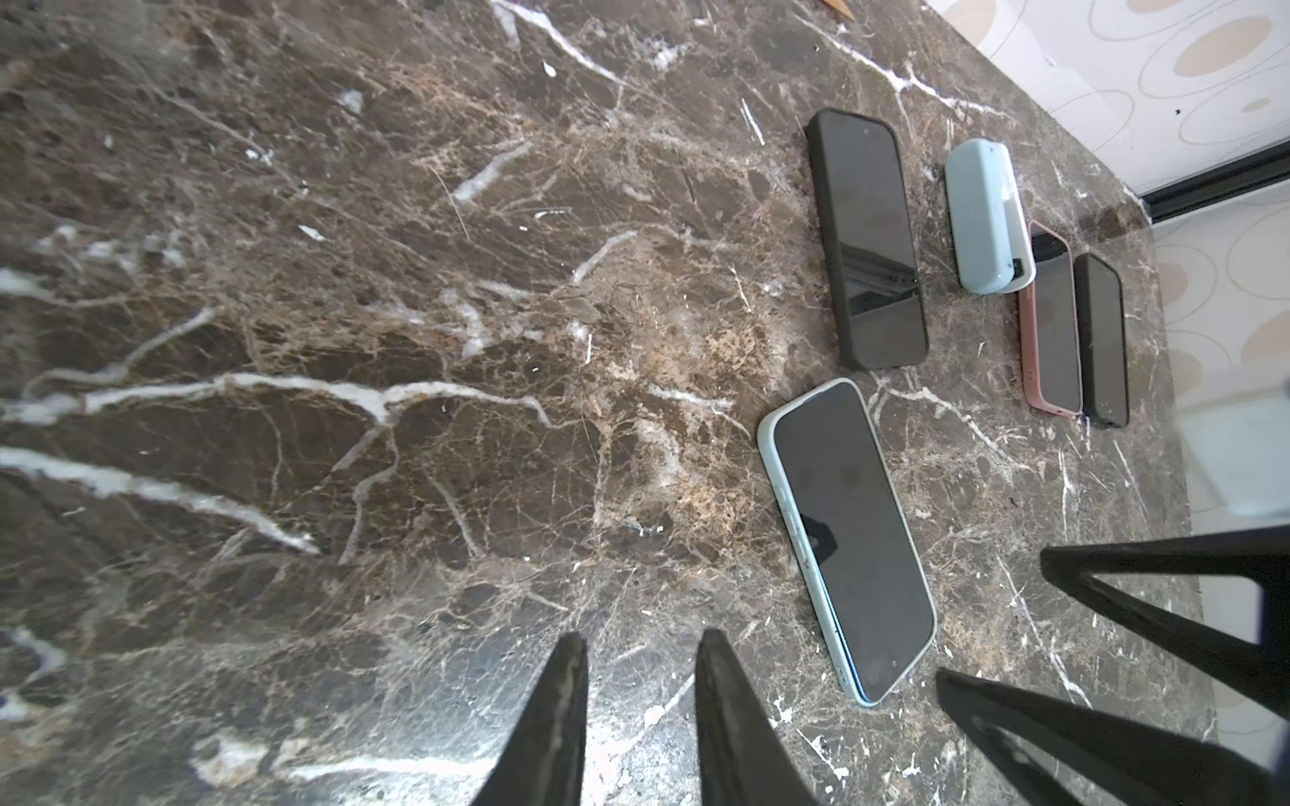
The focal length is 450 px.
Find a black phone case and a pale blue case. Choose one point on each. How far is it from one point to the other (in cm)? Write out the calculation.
Black phone case: at (830, 242), depth ~ 26.9 cm
Pale blue case: at (987, 222), depth ~ 32.0 cm
Difference across the image ~ 13.7 cm
Depth difference = 32.0 - 26.9 = 5.1 cm
Straight-line distance = sqrt(difference across the image**2 + depth difference**2) = sqrt(13.7**2 + 5.1**2) = 14.6 cm
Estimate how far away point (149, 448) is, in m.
0.13
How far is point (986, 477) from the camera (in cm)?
32.3
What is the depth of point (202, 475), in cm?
13.3
